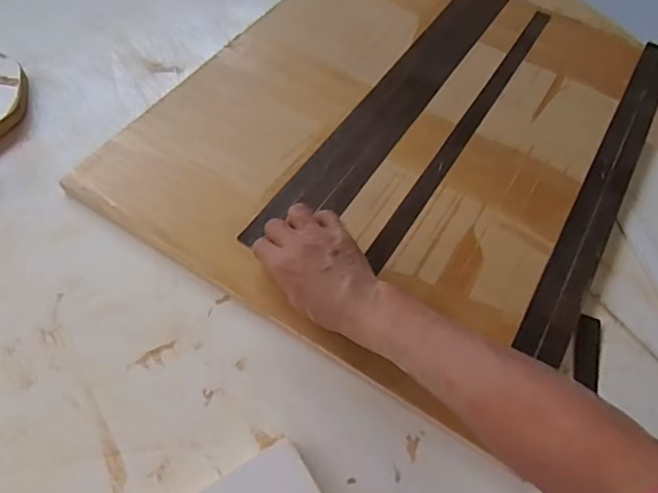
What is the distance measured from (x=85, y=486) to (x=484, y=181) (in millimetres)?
491

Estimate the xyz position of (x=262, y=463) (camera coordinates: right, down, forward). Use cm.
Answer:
(-5.5, 17.5, 44.4)

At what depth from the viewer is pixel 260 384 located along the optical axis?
18.91 inches

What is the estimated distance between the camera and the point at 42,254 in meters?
0.525

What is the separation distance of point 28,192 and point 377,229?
37.0 cm

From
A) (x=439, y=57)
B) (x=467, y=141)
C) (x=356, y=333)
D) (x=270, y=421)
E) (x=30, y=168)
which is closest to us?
(x=356, y=333)

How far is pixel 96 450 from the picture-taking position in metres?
0.443

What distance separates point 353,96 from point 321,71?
6.4cm

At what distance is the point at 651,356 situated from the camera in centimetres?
53.7

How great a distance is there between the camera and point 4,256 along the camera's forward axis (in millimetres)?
519

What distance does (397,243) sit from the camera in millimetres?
558

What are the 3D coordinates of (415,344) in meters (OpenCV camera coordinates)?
(0.061, 0.069, 0.390)

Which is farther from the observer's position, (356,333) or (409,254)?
(409,254)

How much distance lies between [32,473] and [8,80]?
1.480 ft

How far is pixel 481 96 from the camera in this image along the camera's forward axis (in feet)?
2.261

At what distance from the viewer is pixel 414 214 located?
22.80 inches

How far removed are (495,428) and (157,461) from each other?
0.270 meters

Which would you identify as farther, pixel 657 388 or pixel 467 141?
pixel 467 141

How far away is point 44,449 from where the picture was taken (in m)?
0.438

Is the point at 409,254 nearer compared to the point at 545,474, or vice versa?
the point at 545,474

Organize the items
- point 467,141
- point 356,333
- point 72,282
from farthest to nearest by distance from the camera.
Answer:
point 467,141 > point 72,282 > point 356,333

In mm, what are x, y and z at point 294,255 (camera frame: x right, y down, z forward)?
(-30, 8, 458)

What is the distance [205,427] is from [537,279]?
348mm
